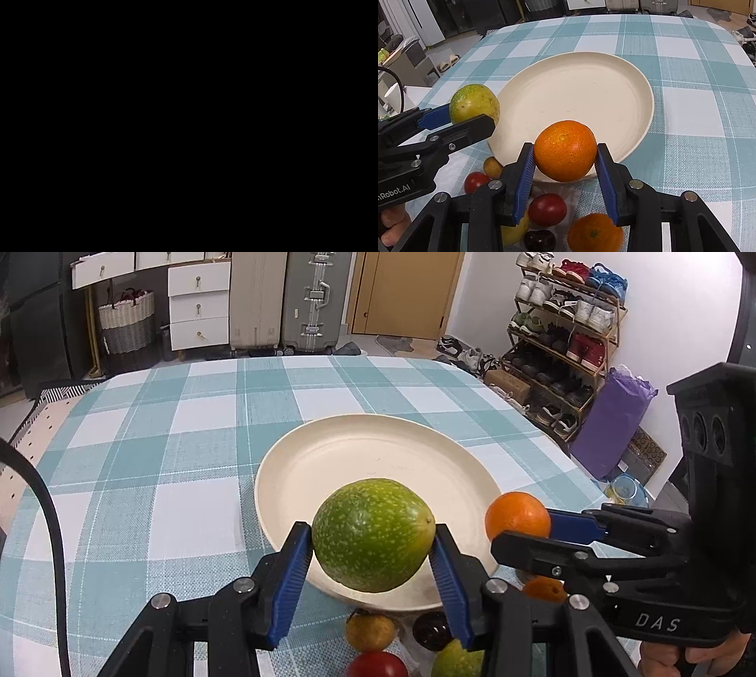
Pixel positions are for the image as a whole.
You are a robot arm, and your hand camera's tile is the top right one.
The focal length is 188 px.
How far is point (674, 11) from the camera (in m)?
1.485
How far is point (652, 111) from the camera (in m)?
0.170
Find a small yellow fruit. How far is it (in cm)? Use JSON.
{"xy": [493, 166], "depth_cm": 17.3}
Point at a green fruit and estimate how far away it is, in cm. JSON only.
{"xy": [475, 102], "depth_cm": 13.7}
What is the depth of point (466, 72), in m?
0.395
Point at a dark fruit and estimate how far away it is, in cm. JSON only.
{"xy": [539, 243], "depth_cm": 11.2}
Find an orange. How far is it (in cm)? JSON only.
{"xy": [564, 150], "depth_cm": 10.2}
